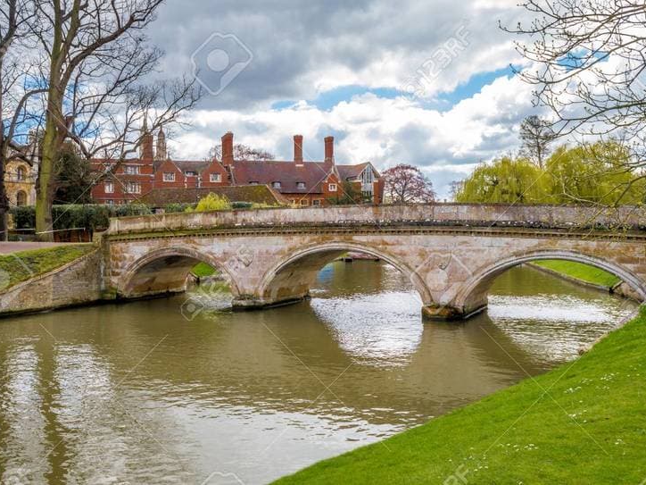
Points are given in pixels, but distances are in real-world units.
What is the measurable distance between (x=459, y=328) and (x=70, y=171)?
101 ft

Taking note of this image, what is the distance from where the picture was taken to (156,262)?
31.0m

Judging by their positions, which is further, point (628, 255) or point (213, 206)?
point (213, 206)

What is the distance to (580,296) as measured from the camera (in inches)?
1209

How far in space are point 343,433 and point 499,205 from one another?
12863 millimetres

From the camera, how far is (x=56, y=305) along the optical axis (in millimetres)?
27914

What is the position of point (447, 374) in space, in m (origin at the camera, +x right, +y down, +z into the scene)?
(3.35, 3.56, 16.62)

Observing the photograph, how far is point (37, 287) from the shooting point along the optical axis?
2690 cm

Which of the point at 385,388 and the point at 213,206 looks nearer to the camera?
the point at 385,388

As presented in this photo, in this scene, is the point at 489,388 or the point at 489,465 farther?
the point at 489,388

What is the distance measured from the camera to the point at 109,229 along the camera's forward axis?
31.3 m

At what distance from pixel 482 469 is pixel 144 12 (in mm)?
26177

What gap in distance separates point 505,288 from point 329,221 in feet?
44.3

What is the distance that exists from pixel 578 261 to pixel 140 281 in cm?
2114

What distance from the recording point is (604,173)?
26.2 ft

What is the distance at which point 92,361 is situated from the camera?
18.4 metres

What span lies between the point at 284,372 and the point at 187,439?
5.49m

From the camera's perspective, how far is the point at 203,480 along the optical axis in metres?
10.1

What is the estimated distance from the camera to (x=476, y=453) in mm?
8004

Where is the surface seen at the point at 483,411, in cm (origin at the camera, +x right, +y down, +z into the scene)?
(285, 300, 1099)

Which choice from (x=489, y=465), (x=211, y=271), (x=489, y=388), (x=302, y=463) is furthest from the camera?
(x=211, y=271)

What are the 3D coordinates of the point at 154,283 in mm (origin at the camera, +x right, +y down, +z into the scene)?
(-8970, 2190, 33022)

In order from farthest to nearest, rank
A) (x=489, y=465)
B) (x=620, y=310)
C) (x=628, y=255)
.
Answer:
1. (x=620, y=310)
2. (x=628, y=255)
3. (x=489, y=465)
